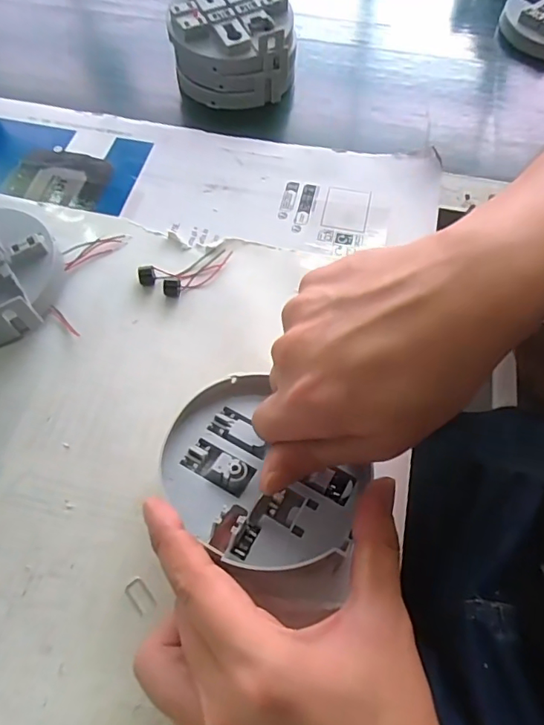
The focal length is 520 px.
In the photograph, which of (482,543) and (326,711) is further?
(482,543)

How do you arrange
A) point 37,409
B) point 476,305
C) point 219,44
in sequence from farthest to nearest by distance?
point 219,44, point 37,409, point 476,305

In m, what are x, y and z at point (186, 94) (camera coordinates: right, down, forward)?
(-0.074, -0.234, 0.452)

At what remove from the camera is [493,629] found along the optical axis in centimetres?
34.9

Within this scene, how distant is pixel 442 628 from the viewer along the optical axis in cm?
35.8

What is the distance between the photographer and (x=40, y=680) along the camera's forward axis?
0.24m

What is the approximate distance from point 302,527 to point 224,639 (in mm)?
72

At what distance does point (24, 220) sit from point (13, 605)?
0.758 feet

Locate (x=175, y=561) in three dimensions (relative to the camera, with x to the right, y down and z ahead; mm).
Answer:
(-39, 80, 208)

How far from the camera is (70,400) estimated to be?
30.3 cm

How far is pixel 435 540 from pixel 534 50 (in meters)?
0.45

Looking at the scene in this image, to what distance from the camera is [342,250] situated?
1.171 feet

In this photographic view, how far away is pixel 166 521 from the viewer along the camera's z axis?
0.22 m

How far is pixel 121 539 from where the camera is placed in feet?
0.88

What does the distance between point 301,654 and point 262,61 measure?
1.374 feet

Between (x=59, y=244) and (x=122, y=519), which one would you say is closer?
(x=122, y=519)

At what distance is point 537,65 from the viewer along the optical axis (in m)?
0.48

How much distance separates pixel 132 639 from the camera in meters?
0.25

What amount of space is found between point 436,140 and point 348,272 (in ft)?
1.35

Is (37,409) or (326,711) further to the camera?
(37,409)

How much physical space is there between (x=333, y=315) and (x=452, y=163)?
0.44 meters

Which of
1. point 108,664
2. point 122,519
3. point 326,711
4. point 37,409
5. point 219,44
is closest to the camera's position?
point 326,711

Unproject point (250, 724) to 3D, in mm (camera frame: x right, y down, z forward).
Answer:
(-7, 123, 176)
